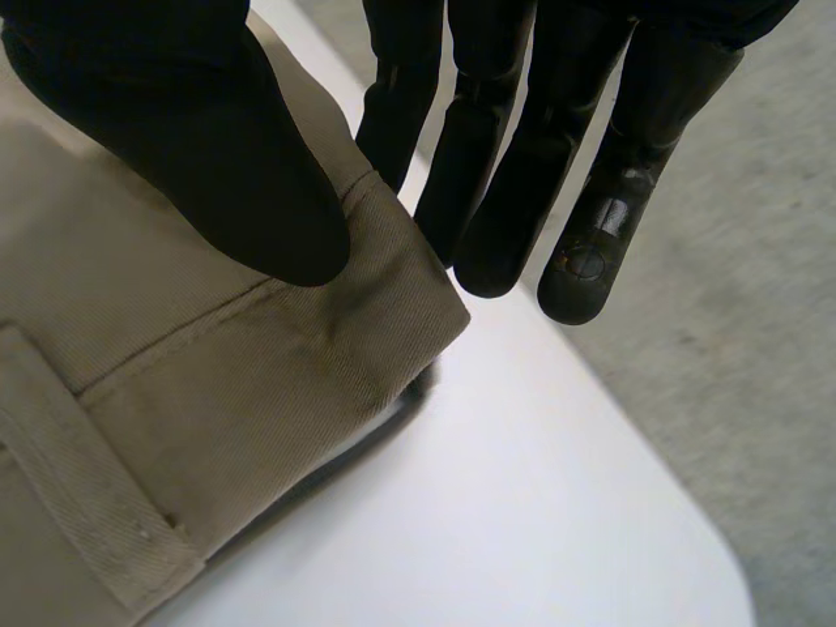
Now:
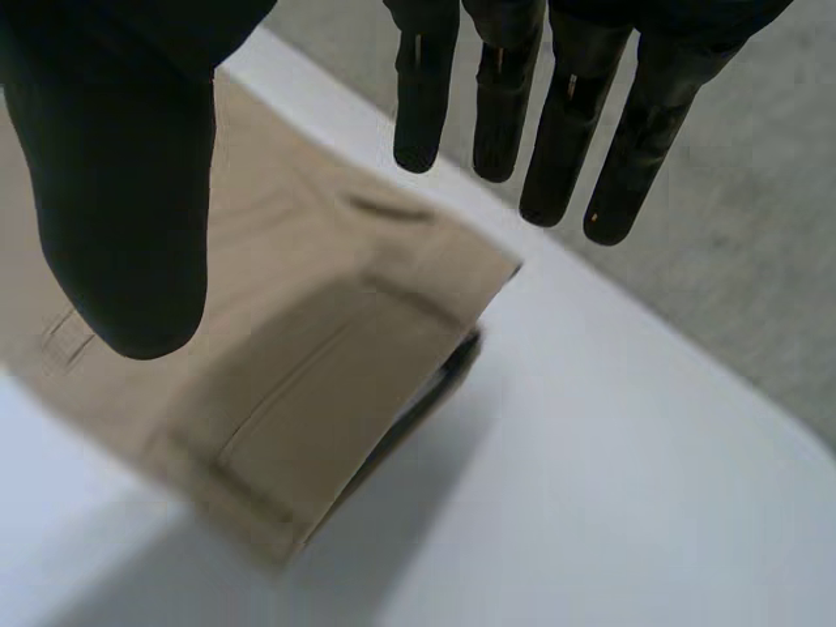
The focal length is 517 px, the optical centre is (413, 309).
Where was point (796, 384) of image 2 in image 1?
[726, 495]
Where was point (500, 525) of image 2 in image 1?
[408, 600]
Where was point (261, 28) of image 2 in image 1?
[295, 8]
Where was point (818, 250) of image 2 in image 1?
[776, 371]
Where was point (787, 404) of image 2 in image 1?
[713, 511]
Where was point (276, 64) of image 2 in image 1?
[300, 49]
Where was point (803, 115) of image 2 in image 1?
[793, 241]
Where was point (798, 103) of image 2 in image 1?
[791, 229]
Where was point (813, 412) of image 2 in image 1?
[735, 525]
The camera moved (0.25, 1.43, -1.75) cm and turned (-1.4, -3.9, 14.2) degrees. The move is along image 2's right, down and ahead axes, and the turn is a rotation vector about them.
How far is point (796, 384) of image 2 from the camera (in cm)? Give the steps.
Same point in image 1: (726, 495)
Lens distortion: small
Corrected for the turn = (726, 495) rotated by (1.4, 3.9, -14.2) degrees = (810, 400)
Parallax in y = 400 - 384 = 16 px
Pixels from centre = 400 - 309 = 91 px
Depth = (focal length * move down - pixels from centre * move ahead) / parallax = (517 * 1.43 - 91 * (-1.75)) / 16 = (739.31 - (-159.25)) / 16 = 898.56 / 16 = 56.2 cm
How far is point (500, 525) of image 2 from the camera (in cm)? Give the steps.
Same point in image 1: (408, 600)
Lens distortion: small
Corrected for the turn = (408, 600) rotated by (1.4, 3.9, -14.2) degrees = (512, 574)
Parallax in y = 574 - 525 = 49 px
Pixels from centre = 574 - 309 = 265 px
Depth = (focal length * move down - pixels from centre * move ahead) / parallax = (517 * 1.43 - 265 * (-1.75)) / 49 = (739.31 - (-463.75)) / 49 = 1203.06 / 49 = 24.6 cm
